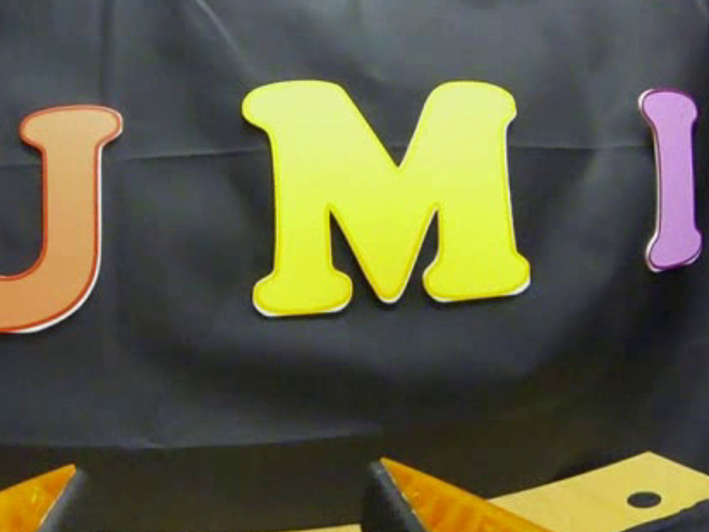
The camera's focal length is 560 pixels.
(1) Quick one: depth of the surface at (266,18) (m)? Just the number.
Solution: 0.563
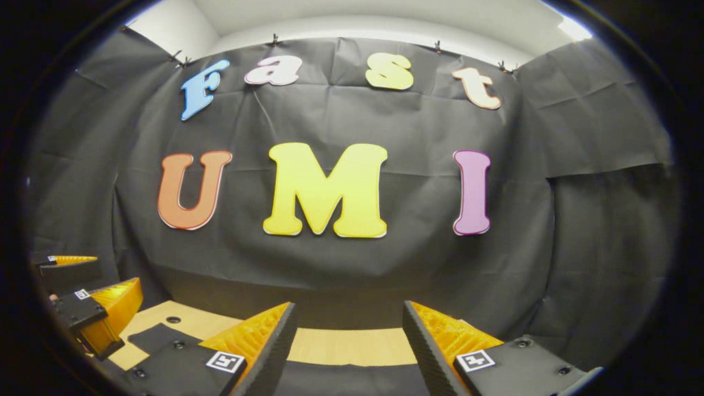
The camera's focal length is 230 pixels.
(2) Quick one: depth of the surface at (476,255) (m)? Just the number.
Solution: 0.614
